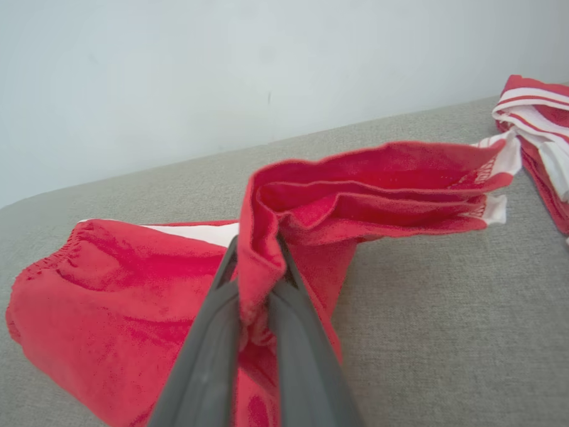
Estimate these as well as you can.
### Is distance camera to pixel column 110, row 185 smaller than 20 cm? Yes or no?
No

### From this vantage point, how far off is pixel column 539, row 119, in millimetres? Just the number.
228

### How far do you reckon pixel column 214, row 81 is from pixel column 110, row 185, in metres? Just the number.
0.234

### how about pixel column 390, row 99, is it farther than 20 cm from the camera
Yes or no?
Yes

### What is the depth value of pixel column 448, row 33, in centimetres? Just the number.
41.4

